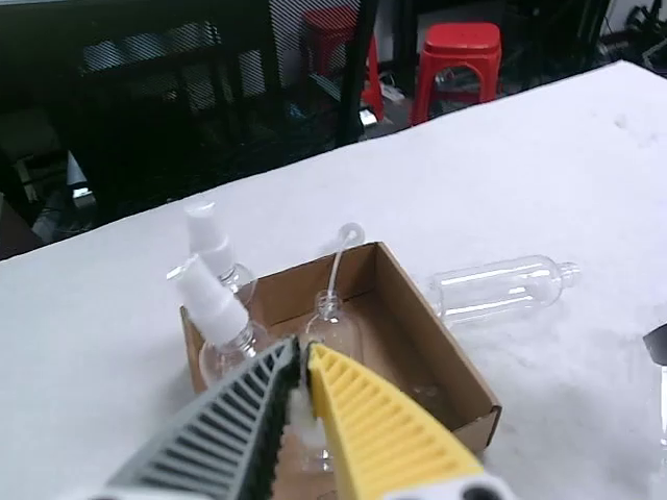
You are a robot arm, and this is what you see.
depth reading for the spot at (508, 344) (m)	0.37
estimated depth of the spot at (661, 239) (m)	0.45
the thin tube near (336, 259) camera distance (m)	0.38
the spot at (561, 204) z-depth (m)	0.49
the thin tube near (336, 259) / the spot at (288, 198) distance (m)	0.16
farther one between the spot at (449, 388) and the spot at (288, 198)	spot at (288, 198)
